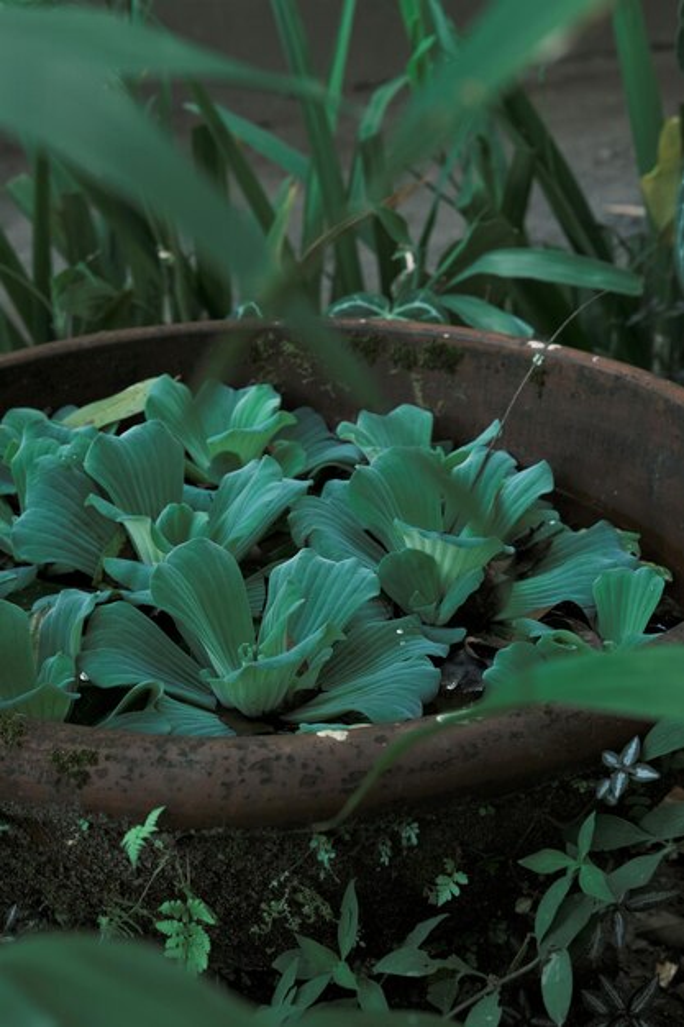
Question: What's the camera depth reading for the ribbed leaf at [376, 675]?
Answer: 1.32 m

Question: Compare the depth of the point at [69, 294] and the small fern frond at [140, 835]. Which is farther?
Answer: the point at [69, 294]

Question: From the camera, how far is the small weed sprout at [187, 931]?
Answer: 1.22 m

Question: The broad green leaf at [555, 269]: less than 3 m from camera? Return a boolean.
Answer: true

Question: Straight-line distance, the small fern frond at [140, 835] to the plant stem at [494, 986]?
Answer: 0.24 m

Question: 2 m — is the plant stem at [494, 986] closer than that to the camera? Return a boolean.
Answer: true

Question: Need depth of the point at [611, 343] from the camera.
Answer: 2.16 m

